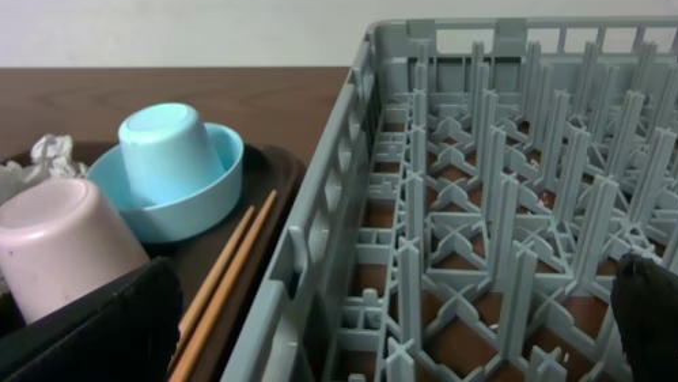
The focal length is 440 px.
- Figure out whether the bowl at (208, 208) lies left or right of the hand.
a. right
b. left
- b. left
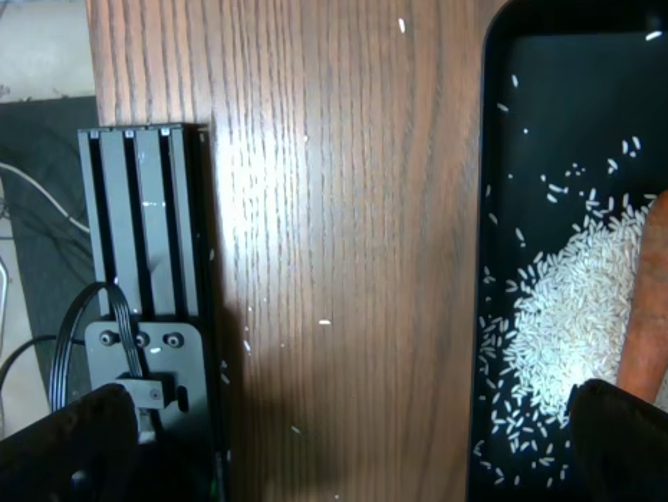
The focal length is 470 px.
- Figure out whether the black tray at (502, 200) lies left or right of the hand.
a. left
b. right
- b. right
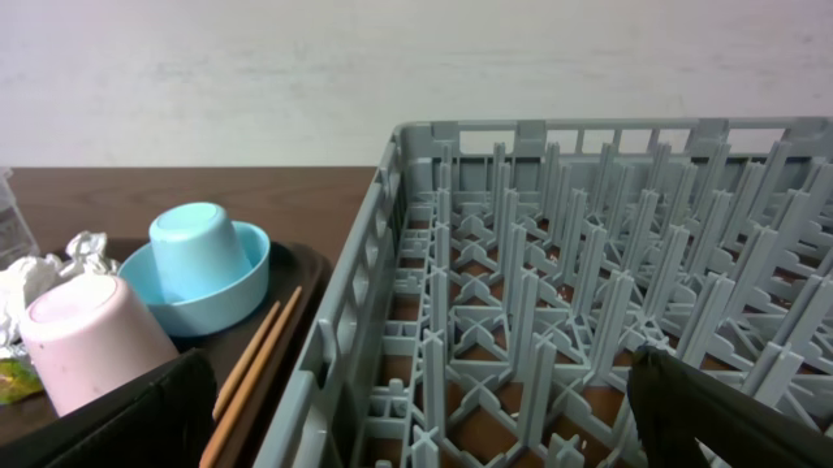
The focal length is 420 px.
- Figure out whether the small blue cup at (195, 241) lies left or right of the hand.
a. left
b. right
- a. left
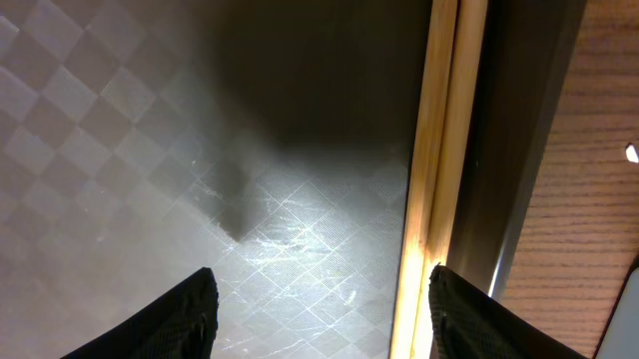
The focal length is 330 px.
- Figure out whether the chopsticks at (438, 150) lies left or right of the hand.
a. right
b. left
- a. right
